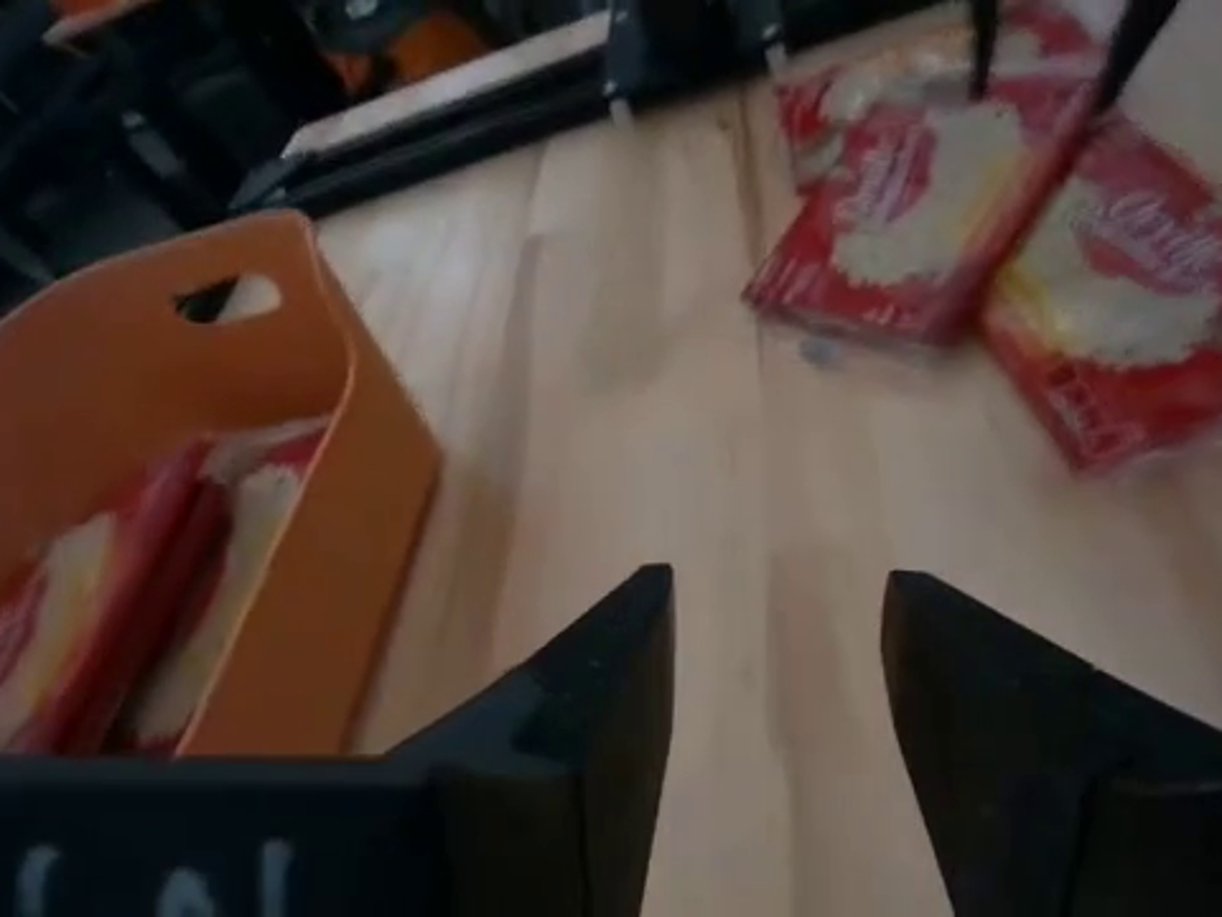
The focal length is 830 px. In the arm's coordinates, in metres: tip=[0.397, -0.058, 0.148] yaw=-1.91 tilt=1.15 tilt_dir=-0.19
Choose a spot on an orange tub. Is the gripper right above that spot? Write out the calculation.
Orange tub: pixel (100, 383)
Spot straight below the gripper: below the picture
Offset right in the picture: about -0.328 m
Offset up in the picture: about 0.230 m
Picture right, in the arm's axes = (cos(yaw), sin(yaw)) = (cos(-1.91), sin(-1.91)) = (-0.333, -0.943)
Picture up, in the arm's axes = (-sin(yaw), cos(yaw)) = (0.943, -0.333)
Move = offset right * picture right + offset up * picture up = -0.328 * (-0.333, -0.943) + 0.230 * (0.943, -0.333) = (0.326, 0.233) m
New position = tip + move = (0.397, -0.058) + (0.326, 0.233) = (0.723, 0.175) m
Distance to move = sqrt(0.326^2 + 0.233^2) = 0.401 m
Lined up (within 0.02 m)? 0.401 >= 0.02, so no
